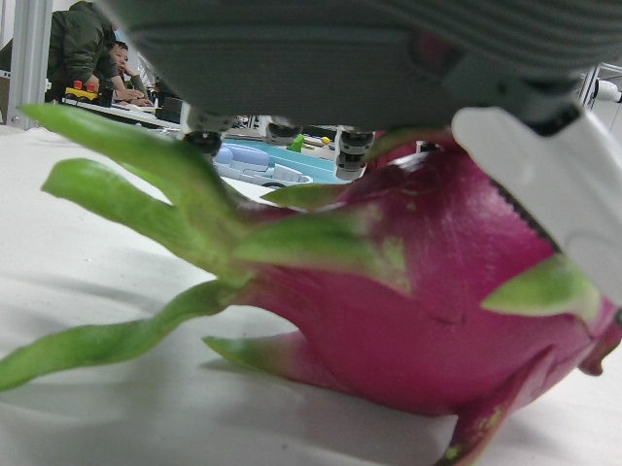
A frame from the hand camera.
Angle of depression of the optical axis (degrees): 14
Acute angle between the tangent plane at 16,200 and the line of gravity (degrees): 90
